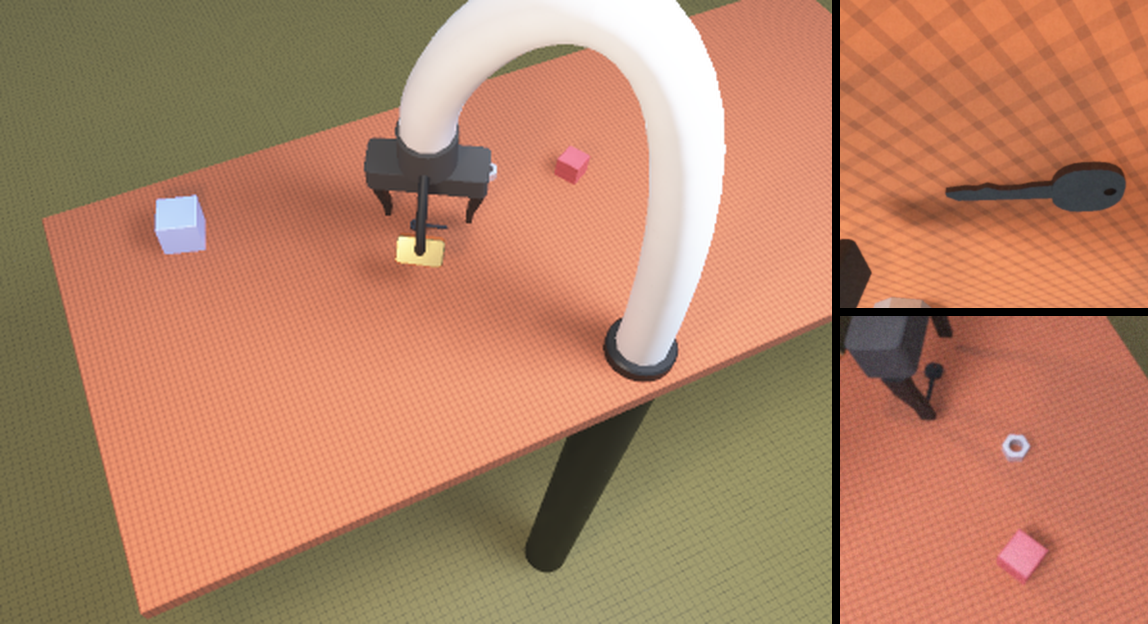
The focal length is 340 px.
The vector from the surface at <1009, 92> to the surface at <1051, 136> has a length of 18 millimetres.
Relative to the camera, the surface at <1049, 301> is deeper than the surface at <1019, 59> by 115 millimetres.
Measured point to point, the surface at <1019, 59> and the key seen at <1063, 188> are 44 millimetres apart.
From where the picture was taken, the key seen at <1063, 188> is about 98 millimetres away.
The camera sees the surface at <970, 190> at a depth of 102 millimetres.
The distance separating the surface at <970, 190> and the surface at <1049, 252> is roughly 55 millimetres.
